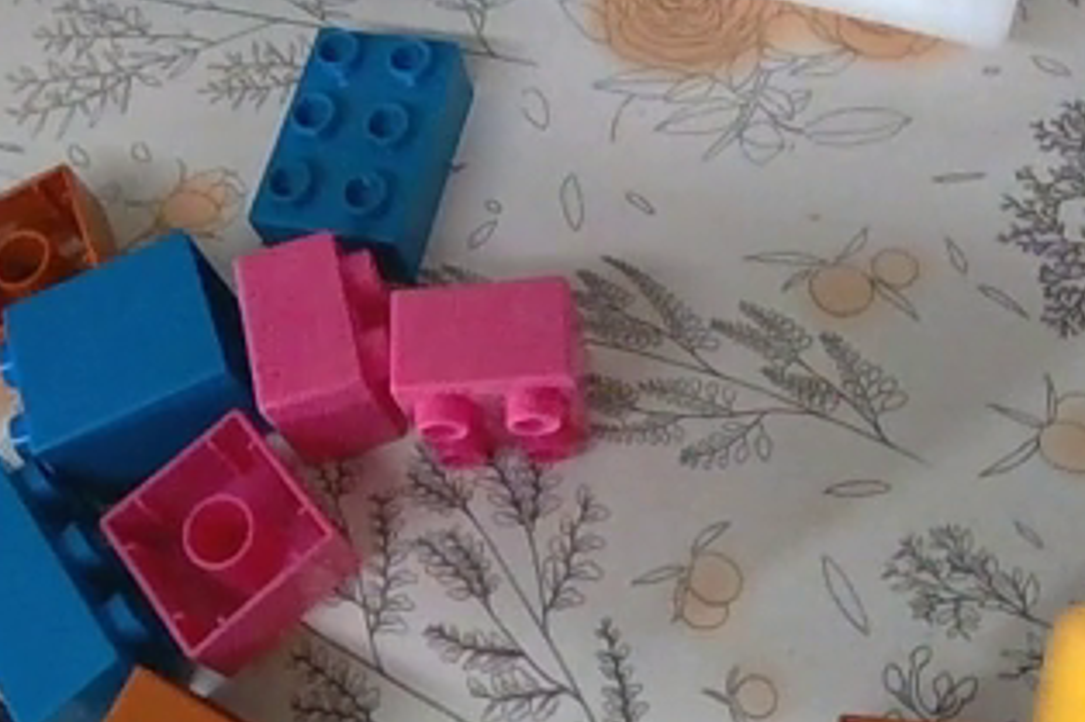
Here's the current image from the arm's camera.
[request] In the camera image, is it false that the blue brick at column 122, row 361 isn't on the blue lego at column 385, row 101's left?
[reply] yes
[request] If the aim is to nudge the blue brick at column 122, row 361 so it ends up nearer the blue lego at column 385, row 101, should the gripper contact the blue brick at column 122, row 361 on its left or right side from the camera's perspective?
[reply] left
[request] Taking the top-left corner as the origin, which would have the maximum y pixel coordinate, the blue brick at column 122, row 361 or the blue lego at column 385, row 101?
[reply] the blue brick
